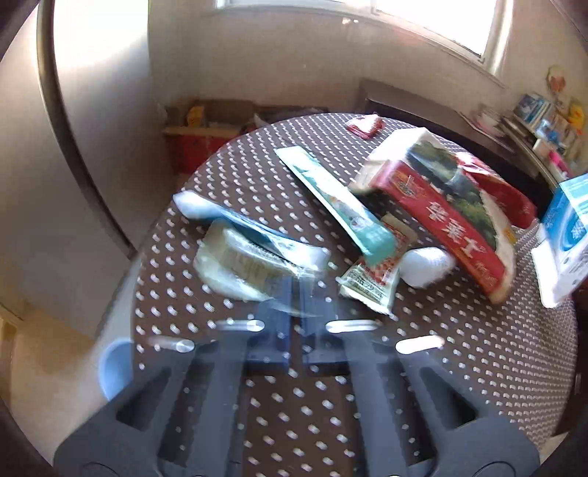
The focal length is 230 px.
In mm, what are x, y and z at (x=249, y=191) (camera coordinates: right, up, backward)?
(-39, 30, -187)

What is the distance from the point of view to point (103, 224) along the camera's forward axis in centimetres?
61.3

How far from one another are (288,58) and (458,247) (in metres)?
1.107

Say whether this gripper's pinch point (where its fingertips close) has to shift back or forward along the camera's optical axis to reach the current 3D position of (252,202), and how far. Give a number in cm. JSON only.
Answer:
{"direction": "forward", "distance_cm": 4.9}

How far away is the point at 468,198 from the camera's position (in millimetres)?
155

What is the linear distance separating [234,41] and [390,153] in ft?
3.711

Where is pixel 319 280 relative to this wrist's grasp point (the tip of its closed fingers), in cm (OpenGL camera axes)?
(1.5, 0.1, -1.1)

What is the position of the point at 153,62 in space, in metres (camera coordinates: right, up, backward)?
(-0.847, 0.980, -0.869)

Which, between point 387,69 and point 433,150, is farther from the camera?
point 387,69

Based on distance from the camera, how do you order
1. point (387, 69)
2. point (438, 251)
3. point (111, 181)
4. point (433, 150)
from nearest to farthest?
point (438, 251), point (433, 150), point (111, 181), point (387, 69)

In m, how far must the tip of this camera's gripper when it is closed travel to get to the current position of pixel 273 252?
0.029

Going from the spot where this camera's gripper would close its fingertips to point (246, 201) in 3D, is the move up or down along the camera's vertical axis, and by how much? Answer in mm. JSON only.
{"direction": "up", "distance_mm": 56}

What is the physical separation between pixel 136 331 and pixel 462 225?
24.3cm

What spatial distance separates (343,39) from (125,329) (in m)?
1.549

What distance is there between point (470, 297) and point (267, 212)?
18.2cm

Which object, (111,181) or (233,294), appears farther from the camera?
(111,181)

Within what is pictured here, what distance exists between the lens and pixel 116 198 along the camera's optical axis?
662mm

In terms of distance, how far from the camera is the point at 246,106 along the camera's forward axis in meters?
1.081

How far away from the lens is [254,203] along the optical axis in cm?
17.8

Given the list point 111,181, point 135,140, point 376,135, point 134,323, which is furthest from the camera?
point 135,140

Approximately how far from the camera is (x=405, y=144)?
17.8cm

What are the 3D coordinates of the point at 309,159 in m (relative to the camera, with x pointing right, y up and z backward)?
(0.014, 0.068, -0.221)

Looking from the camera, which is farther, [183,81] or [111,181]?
[183,81]

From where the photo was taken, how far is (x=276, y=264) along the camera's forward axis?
0.466ft

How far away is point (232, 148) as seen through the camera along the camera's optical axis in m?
0.231

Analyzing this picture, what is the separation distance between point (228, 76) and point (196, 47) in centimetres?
26.9

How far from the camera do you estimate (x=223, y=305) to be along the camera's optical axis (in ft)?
0.403
